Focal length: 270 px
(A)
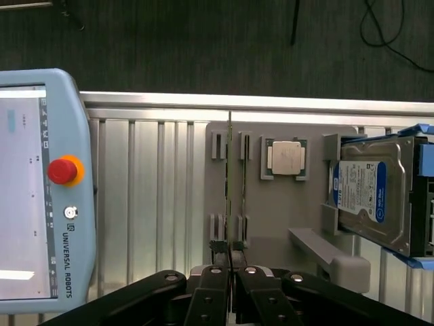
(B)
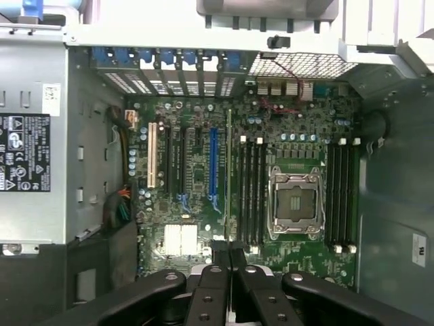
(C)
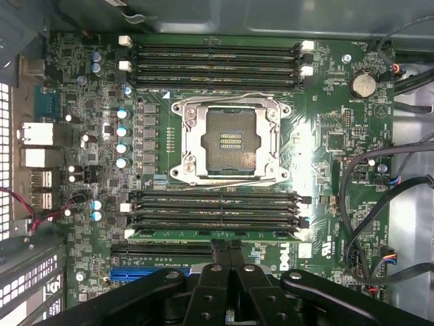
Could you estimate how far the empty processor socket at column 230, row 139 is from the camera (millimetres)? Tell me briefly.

Looks like 230 mm.

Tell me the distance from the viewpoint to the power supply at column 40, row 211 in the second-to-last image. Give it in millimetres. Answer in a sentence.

The power supply at column 40, row 211 in the second-to-last image sits about 219 mm away.

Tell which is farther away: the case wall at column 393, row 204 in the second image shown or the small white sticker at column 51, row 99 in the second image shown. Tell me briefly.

Probably the case wall.

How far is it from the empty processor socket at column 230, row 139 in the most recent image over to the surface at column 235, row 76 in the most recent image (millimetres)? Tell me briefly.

Looks like 54 mm.

